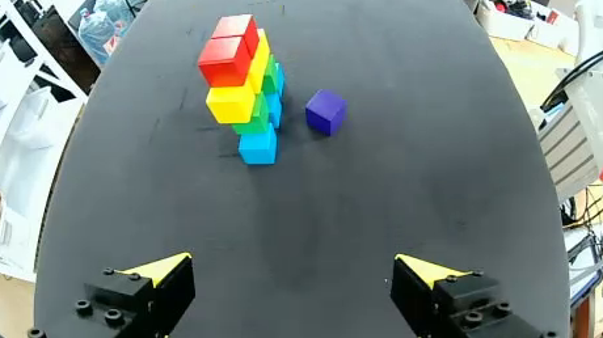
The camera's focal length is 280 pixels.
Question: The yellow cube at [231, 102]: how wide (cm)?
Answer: I'd say 3.8 cm.

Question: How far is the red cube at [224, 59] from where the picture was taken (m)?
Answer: The camera is 0.192 m from the red cube at [224, 59].

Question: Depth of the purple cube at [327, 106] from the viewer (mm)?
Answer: It's 269 mm away.

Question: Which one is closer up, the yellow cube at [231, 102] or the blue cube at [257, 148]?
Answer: It's the yellow cube.

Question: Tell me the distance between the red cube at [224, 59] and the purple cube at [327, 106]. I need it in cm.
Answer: Around 11.6 cm.

